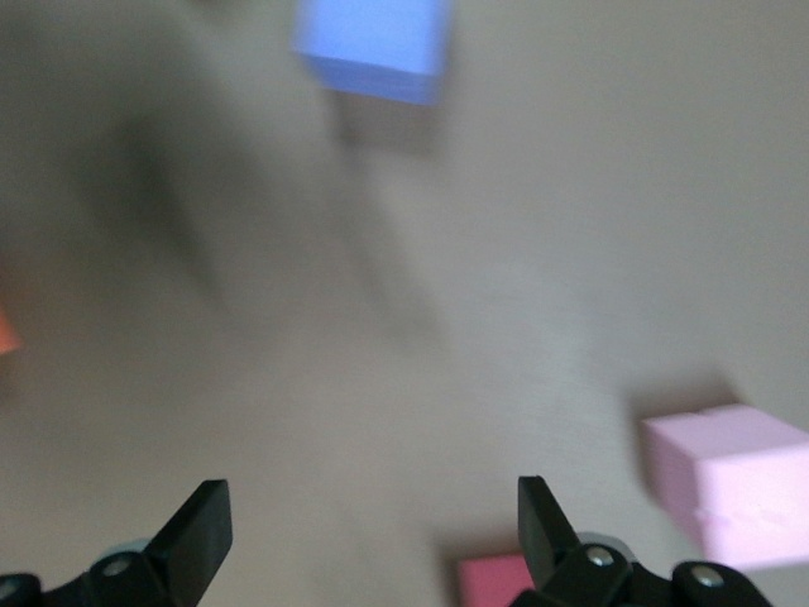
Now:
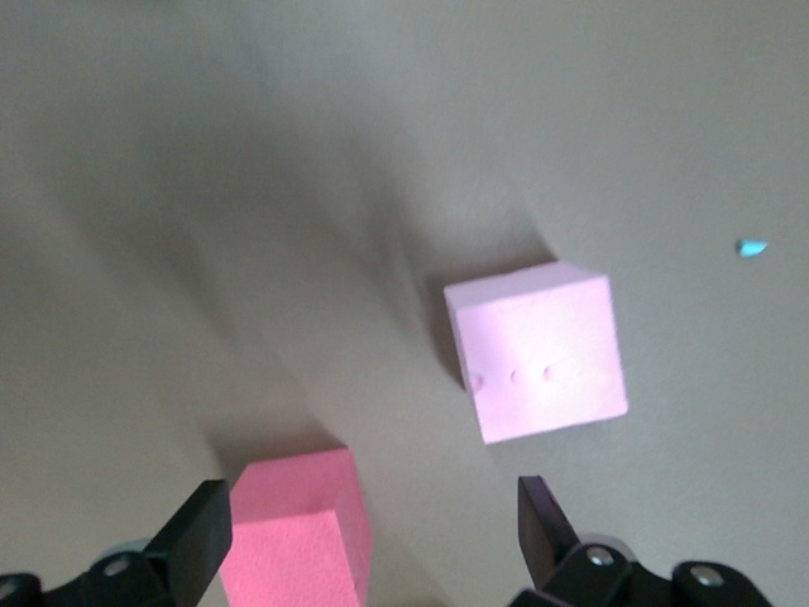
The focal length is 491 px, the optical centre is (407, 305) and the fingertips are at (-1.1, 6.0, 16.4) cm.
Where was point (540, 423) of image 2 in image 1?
[759, 553]
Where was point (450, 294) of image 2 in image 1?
[669, 432]
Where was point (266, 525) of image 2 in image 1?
out of view
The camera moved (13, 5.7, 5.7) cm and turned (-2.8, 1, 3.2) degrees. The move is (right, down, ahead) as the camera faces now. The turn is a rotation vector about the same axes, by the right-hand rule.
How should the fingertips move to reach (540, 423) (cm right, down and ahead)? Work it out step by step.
Same point in image 1: (759, 553)
Lens distortion: small
With the camera's turn undone = (759, 553) rotated by (2.8, -1, -3.2) degrees = (751, 502)
Disparity in x = 751 - 540 = 211 px
Pixels from centre = 751 - 407 = 344 px
Depth = (focal length * move right - pixels from centre * move ahead) / disparity = (491 * 13 - 344 * 5.7) / 211 = (6383 - 1960.8) / 211 = 4422.2 / 211 = 21.0 cm
Right of the camera = (x - centre x) * depth / focal length = (540 - 407) * 21.0 / 491 = 5.7 cm
Down from the camera = (y - centre y) * depth / focal length = (423 - 305) * 21.0 / 491 = 5.0 cm
From the fingertips = (right, down, depth) - fingertips = (5.7, 5.0, 21.0) - (-1.1, 6.0, 16.4) = (6.8, -1.0, 4.6) cm
Would closing now pinch that exact spot? no
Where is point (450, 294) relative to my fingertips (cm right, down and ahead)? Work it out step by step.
Same point in image 1: (669, 432)
Lens distortion: small
With the camera's turn undone = (669, 432) rotated by (2.8, -1, -3.2) degrees = (661, 391)
Disparity in x = 661 - 450 = 211 px
Pixels from centre = 661 - 407 = 254 px
Depth = (focal length * move right - pixels from centre * move ahead) / disparity = (491 * 13 - 254 * 5.7) / 211 = (6383 - 1447.8) / 211 = 4935.2 / 211 = 23.4 cm
Right of the camera = (x - centre x) * depth / focal length = (450 - 407) * 23.4 / 491 = 2.0 cm
Down from the camera = (y - centre y) * depth / focal length = (294 - 305) * 23.4 / 491 = -0.5 cm
From the fingertips = (right, down, depth) - fingertips = (2.0, -0.5, 23.4) - (-1.1, 6.0, 16.4) = (3.1, -6.5, 7.0) cm
Would closing now pinch that exact spot? no
